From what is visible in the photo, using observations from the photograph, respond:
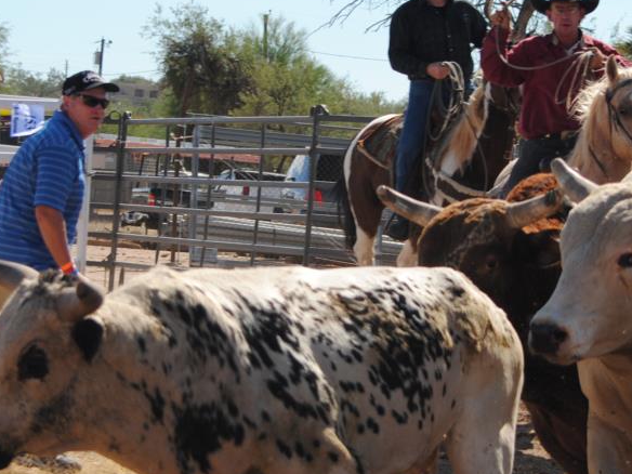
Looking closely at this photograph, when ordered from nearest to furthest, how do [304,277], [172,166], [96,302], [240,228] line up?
[96,302]
[304,277]
[240,228]
[172,166]

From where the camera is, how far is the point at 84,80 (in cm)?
769

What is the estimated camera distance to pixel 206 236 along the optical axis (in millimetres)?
17622

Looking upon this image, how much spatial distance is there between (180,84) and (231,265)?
38518mm

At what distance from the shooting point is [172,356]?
4.64 metres

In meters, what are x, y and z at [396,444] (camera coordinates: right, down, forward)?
(0.29, 0.75, 5.14)

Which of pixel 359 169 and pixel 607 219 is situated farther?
pixel 359 169

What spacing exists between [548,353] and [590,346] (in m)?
0.21

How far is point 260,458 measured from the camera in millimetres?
4691

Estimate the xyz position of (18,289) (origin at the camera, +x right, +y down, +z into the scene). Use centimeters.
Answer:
(-95, 17, 459)

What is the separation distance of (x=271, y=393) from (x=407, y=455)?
747 mm

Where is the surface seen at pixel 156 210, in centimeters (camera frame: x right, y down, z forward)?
(-187, -31, 1685)

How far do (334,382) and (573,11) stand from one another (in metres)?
5.41

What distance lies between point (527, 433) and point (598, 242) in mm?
5668

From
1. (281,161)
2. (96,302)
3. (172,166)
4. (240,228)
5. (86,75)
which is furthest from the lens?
(281,161)

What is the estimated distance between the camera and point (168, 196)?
25.9m

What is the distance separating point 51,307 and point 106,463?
4.80 m

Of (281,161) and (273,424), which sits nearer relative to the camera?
(273,424)

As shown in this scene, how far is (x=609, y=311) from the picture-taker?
17.5 ft

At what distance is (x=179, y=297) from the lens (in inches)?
188

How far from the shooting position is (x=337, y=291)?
5265mm

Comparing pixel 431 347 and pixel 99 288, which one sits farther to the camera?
pixel 431 347

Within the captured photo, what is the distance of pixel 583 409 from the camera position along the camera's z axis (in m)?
6.92
